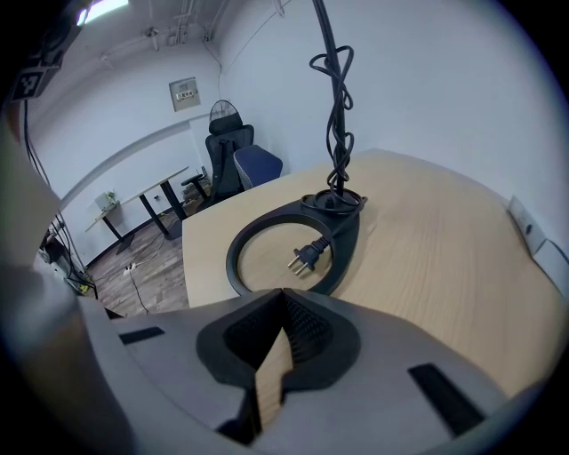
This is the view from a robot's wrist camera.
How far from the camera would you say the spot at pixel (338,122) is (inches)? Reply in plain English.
The camera sees the spot at pixel (338,122) at a depth of 5.1in.
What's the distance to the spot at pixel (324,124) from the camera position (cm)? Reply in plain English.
Looking through the camera, the spot at pixel (324,124) is about 86.8cm away.
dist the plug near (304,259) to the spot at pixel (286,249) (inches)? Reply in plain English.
distance from the plug near (304,259) to the spot at pixel (286,249) is roughly 1.5in
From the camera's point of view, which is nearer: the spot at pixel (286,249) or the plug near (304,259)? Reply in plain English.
Out of the spot at pixel (286,249) and the plug near (304,259), closest to the camera is the plug near (304,259).
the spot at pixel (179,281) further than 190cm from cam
No.
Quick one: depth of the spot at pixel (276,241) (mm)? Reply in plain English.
The z-distance from the camera to the spot at pixel (276,241) is 181mm.
